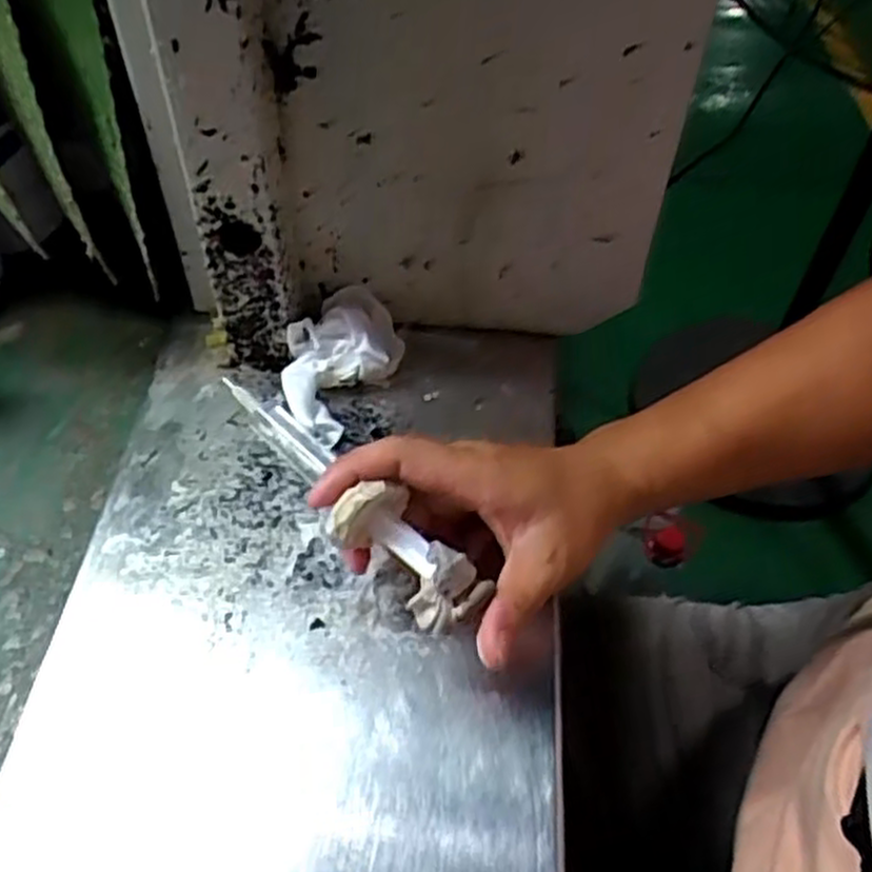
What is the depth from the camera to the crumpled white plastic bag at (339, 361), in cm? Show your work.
Opposite edges: (384, 306), (293, 418)
Real size across the line of sight ≈ 8.3 cm
Size in pixels = √((384 - 293)² + (418 - 306)²) = 144 px
Focal length ≈ 840 px
Distance from the camera = focal length × real size / size in pixels = 840 × 8.3 / 144 = 48.4 cm
